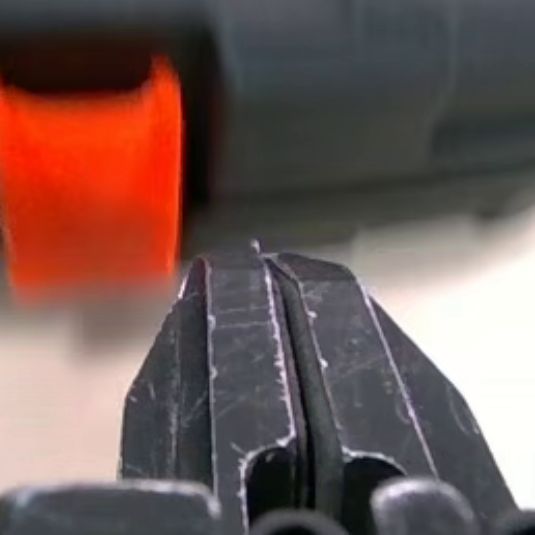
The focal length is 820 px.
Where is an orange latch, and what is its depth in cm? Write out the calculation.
Location: (88, 169)
Opposite edges: (82, 96), (99, 284)
Span in pixels = √((99 − 82)² + (284 − 96)²) = 189 px
True span ≈ 2.9 cm
Depth = focal length × true span / span in pixels = 820 × 2.9 / 189 = 12.6 cm
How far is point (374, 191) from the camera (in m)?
0.148
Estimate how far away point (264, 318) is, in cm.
7.5
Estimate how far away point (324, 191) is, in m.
0.143
